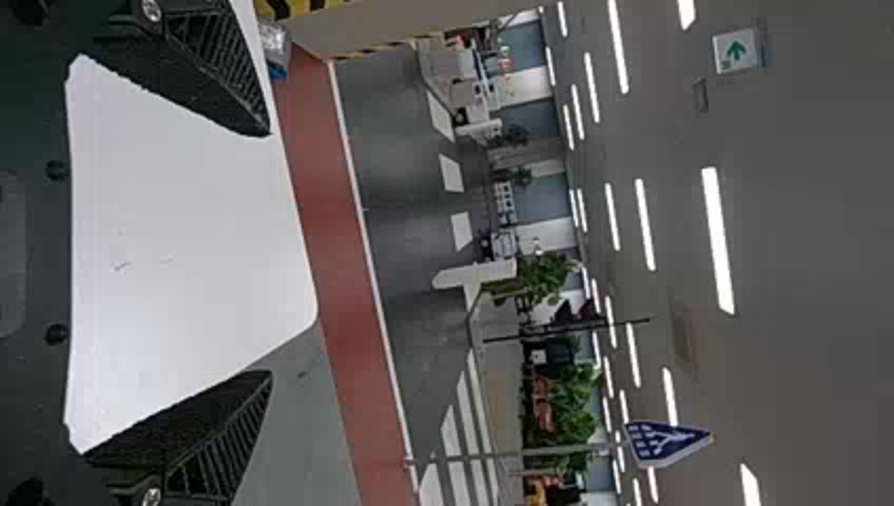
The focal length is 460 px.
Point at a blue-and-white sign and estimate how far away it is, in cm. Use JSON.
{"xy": [665, 443], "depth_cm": 277.5}
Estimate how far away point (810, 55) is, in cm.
233.1
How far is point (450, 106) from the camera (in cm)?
830.9
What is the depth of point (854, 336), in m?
2.38
